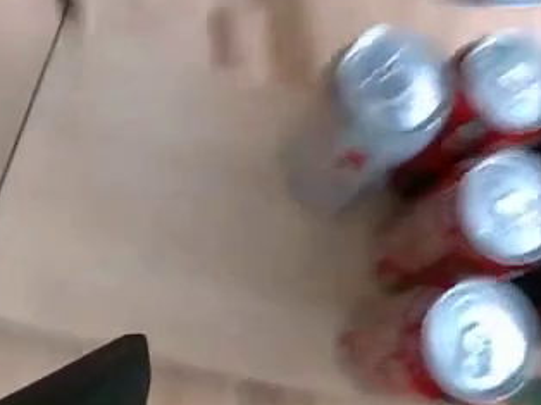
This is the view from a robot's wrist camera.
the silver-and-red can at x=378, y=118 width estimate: 2.2 inches
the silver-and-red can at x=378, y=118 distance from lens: 10.0 inches
